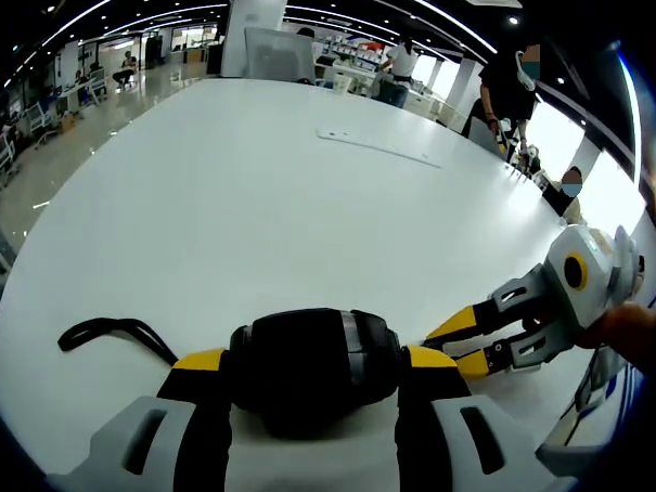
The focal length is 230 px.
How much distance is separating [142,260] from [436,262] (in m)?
0.323

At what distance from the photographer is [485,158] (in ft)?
2.718

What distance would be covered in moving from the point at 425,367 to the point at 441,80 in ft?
21.482

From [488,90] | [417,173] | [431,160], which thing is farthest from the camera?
[488,90]

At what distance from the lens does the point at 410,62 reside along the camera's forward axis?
1.817 m

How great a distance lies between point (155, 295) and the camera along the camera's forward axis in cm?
14.9

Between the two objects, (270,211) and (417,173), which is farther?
(417,173)

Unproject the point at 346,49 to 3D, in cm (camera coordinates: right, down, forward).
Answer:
(46.7, -446.2, 375.4)

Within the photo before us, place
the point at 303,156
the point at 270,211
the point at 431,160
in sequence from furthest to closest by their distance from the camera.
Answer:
1. the point at 431,160
2. the point at 303,156
3. the point at 270,211

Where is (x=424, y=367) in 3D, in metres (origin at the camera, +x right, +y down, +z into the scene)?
(0.042, 0.053, 0.082)

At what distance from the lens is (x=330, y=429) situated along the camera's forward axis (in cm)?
12.4

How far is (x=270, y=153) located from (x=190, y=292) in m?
0.249

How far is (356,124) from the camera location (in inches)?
20.89

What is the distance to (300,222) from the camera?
24.5cm

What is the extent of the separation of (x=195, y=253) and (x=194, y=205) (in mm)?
70

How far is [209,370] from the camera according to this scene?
7.8cm

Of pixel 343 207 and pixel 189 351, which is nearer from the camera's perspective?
pixel 189 351

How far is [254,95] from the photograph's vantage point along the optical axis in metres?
0.554

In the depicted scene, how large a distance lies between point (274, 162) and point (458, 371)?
0.327 m

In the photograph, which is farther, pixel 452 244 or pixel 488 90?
pixel 488 90

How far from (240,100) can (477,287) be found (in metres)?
0.685

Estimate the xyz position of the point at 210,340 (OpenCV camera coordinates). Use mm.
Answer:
(-86, 70, 143)

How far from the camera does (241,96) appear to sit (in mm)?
536
